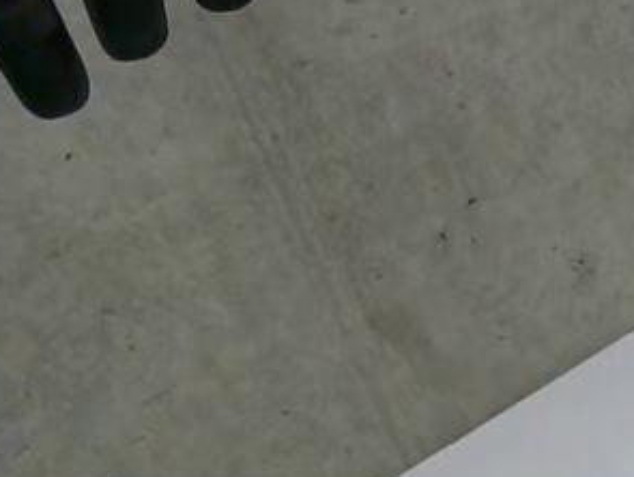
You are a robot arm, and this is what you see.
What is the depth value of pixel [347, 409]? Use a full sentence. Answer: The camera's distance to pixel [347, 409] comes out to 64.2 centimetres.
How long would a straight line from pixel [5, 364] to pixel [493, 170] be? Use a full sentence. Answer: Pixel [5, 364] and pixel [493, 170] are 40.1 centimetres apart.
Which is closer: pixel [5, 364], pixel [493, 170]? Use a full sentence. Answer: In the depth comparison of pixel [5, 364] and pixel [493, 170], the closer one is pixel [5, 364].
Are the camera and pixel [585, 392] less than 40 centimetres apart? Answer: no
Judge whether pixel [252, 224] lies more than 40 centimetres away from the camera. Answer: yes
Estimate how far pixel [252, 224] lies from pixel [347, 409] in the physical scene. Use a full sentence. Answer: Pixel [347, 409] and pixel [252, 224] are 15.8 centimetres apart.
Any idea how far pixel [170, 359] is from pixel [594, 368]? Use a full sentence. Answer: The vector from pixel [170, 359] to pixel [594, 368] has a length of 34.0 centimetres.
